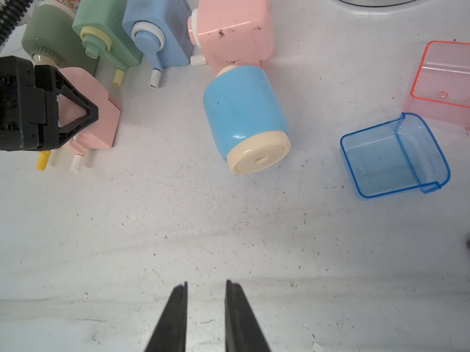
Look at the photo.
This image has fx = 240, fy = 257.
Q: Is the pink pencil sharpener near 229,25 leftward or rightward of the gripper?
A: Right.
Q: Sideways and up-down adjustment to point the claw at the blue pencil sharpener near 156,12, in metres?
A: 0.053 m left, 0.101 m up.
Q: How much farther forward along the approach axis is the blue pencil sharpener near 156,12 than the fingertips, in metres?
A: 0.221 m.
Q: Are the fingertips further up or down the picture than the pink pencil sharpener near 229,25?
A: Down.
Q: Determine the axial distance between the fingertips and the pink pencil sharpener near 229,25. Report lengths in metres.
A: 0.174 m.
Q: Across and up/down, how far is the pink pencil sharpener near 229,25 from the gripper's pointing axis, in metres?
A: 0.018 m right, 0.090 m up.
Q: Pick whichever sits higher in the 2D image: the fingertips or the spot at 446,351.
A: The fingertips.
